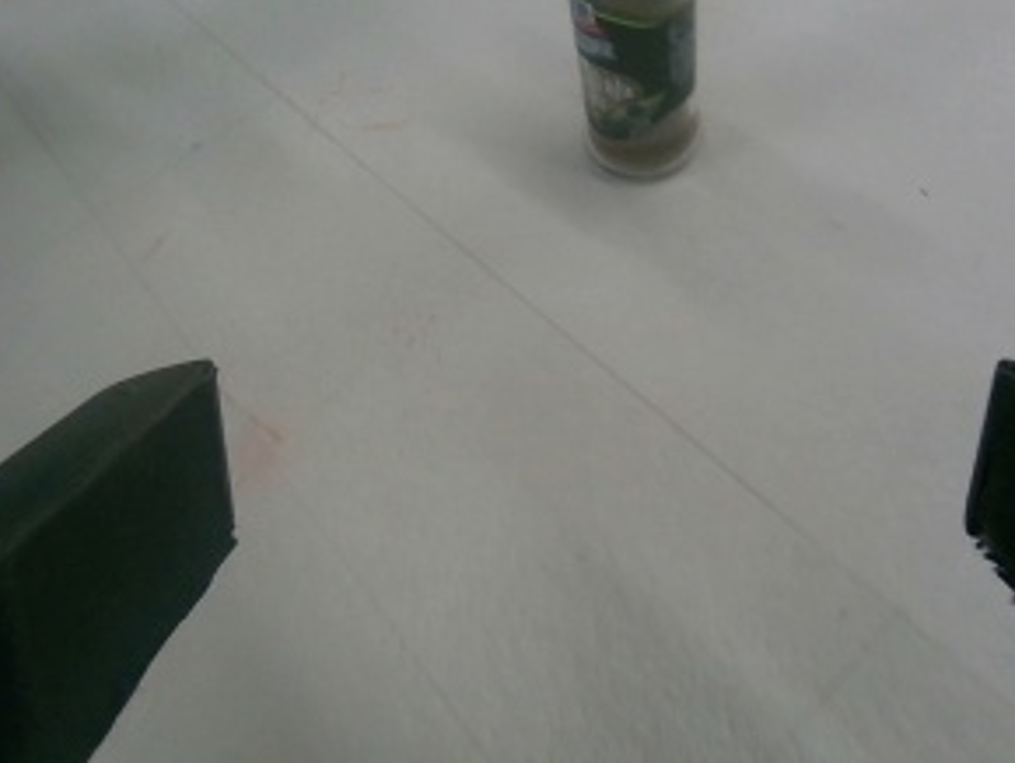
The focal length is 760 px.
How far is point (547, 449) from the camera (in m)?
0.22
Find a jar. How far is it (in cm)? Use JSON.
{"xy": [628, 68], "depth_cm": 22.8}
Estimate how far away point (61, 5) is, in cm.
40.8
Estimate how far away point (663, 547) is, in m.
0.20
